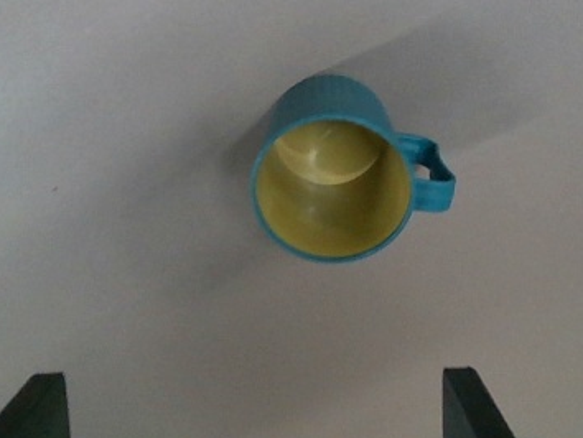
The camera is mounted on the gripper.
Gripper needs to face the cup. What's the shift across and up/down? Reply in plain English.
3.8 centimetres to the right and 0.4 centimetres up in the gripper's own frame.
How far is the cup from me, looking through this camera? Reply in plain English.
Its depth is about 41.9 centimetres.
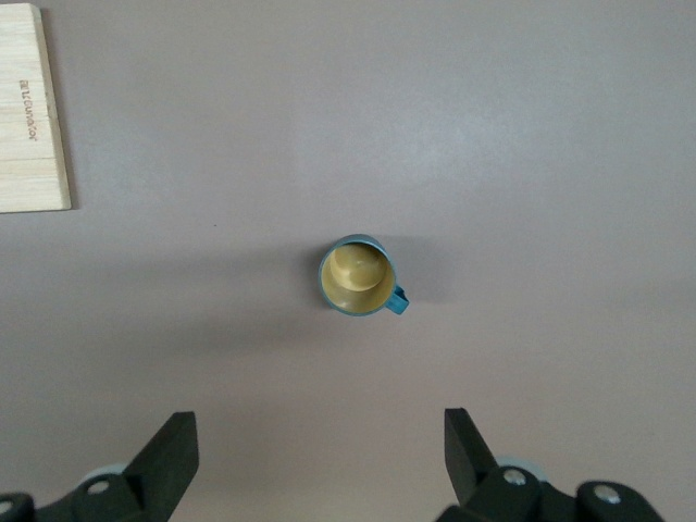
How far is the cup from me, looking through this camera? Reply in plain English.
Its depth is about 54.0 centimetres.
